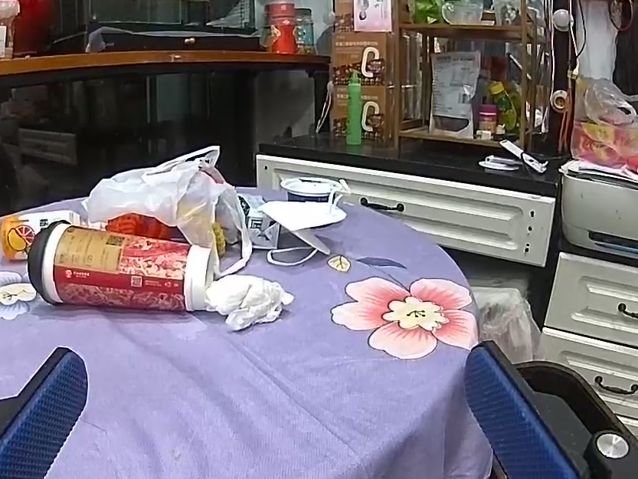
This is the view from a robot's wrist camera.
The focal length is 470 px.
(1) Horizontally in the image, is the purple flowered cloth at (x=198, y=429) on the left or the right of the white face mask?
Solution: left
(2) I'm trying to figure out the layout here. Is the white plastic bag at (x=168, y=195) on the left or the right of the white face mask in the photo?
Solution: left
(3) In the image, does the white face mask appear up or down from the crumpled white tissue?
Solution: up
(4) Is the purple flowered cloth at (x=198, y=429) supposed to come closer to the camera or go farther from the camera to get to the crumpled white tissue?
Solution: farther
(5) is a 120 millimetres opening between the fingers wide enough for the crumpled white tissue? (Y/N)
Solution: Y
